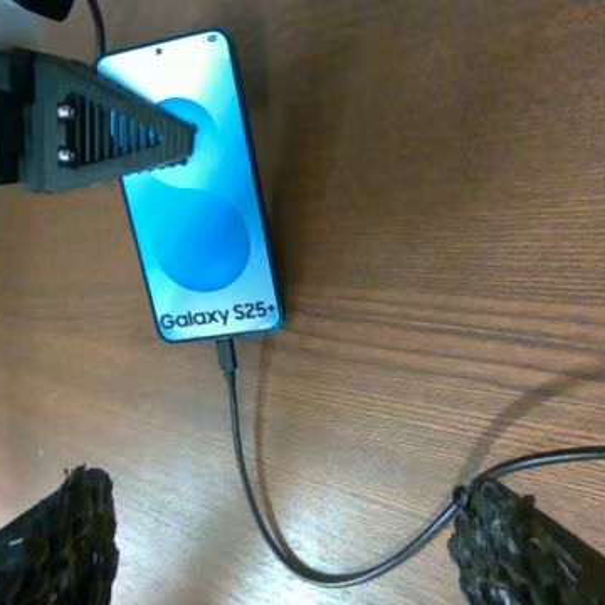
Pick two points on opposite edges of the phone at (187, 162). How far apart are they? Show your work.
Real span: about 15.6 cm
Edges: (161, 41), (225, 337)
Span in the image = sqrt((225 - 161)^2 + (337 - 41)^2) = 303 px
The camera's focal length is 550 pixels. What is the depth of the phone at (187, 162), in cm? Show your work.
Distance = focal length * real span / span in the image = 550 * 15.6 / 303 = 28.3 cm
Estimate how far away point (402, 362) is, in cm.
26.2
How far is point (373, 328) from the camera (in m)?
0.27
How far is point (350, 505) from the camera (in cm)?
28.3
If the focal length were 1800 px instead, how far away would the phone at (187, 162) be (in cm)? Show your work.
Distance = focal length * real span / span in the image = 1800 * 15.6 / 303 = 92.7 cm
